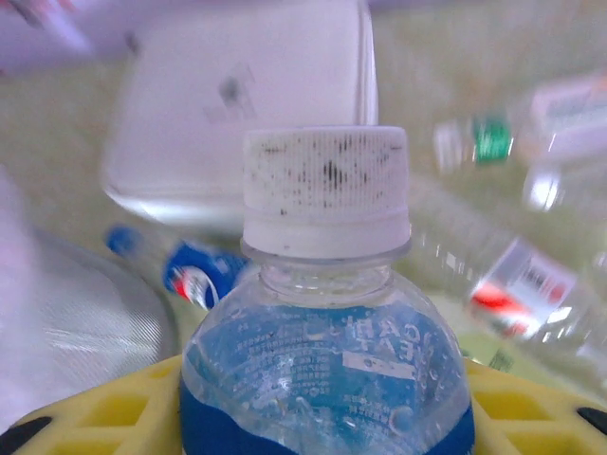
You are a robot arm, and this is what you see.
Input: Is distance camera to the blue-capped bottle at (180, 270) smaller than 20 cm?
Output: no
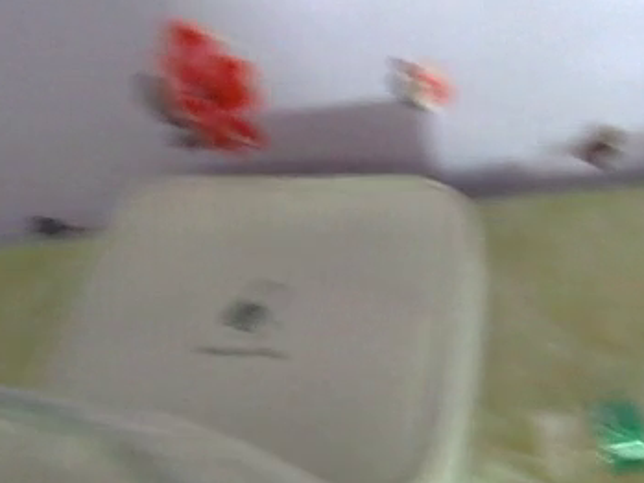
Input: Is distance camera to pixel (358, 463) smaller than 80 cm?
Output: yes
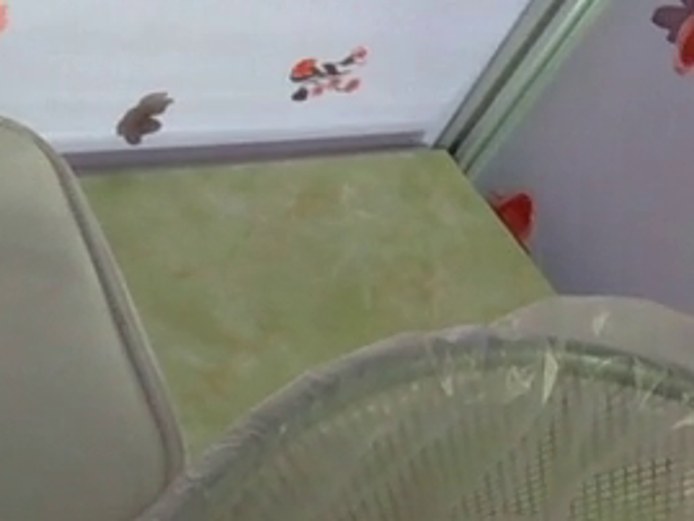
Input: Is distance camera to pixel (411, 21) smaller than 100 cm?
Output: yes
